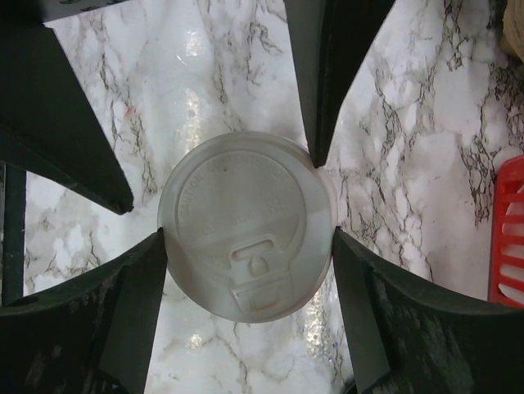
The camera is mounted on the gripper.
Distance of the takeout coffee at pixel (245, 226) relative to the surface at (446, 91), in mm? ~209 mm
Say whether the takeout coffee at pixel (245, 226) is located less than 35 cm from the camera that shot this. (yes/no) yes
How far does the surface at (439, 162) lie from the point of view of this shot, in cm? ~25.2 cm
